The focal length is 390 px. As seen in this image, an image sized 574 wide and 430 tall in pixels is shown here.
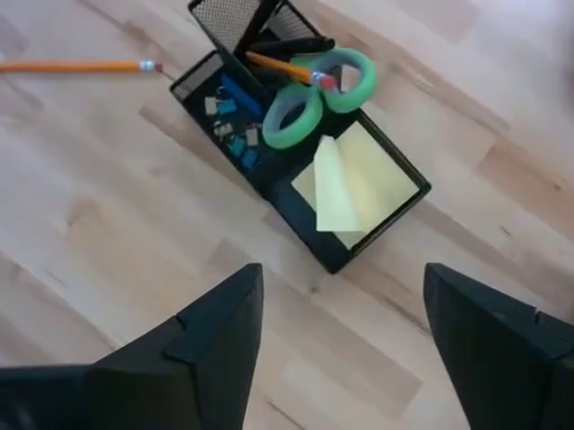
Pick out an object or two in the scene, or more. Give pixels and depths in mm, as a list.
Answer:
- orange pencil (276, 66): 259 mm

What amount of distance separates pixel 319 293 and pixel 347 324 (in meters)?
0.04

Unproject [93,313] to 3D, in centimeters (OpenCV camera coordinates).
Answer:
(-17.5, 9.0, 36.7)

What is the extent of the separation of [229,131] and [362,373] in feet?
0.80

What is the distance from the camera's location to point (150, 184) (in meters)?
0.37

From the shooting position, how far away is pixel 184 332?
2.66 inches

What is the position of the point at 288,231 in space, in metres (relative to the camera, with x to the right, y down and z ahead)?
(0.002, 0.014, 0.349)

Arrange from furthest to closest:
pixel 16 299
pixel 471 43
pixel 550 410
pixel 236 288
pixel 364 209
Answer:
pixel 16 299 > pixel 471 43 > pixel 364 209 > pixel 236 288 > pixel 550 410

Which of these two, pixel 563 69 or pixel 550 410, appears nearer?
pixel 550 410

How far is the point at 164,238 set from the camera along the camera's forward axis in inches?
14.25

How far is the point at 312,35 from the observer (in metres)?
0.26

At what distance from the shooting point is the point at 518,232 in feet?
1.07

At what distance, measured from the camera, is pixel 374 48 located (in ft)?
1.15

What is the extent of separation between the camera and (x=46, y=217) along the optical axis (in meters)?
0.38

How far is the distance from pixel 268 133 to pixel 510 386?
182 millimetres

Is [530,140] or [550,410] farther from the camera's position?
[530,140]

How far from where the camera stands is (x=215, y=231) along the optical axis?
35.7 centimetres

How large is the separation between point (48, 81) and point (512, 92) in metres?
0.43
